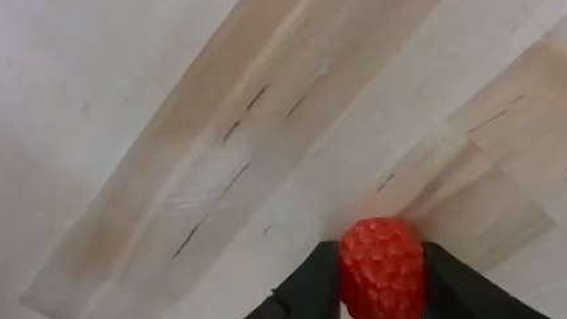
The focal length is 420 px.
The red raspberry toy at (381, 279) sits 8.7 centimeters from the camera.
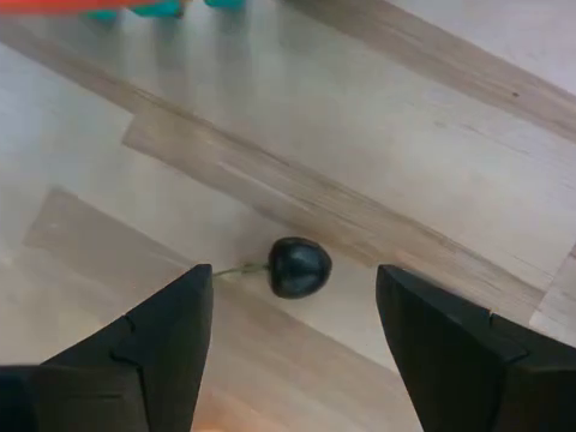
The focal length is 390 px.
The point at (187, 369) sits 7.8 centimeters from the camera.
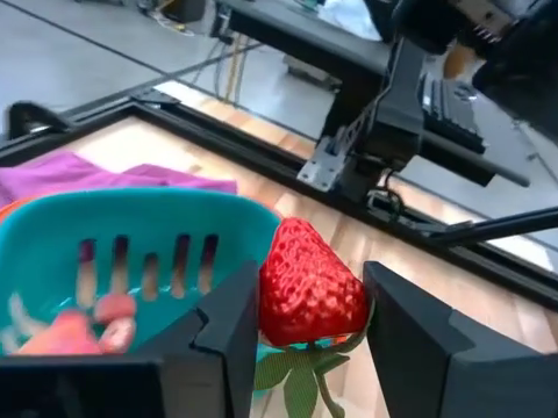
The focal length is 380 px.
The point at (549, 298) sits 54.0 centimeters from the camera.
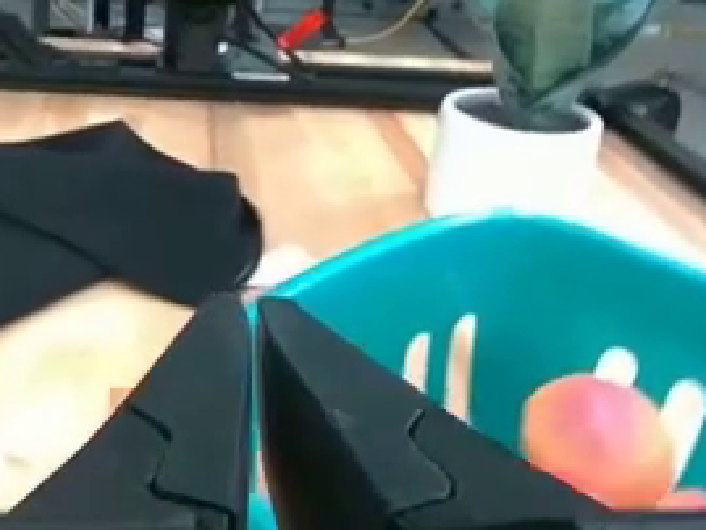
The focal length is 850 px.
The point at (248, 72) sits 74.2 centimeters from the camera.
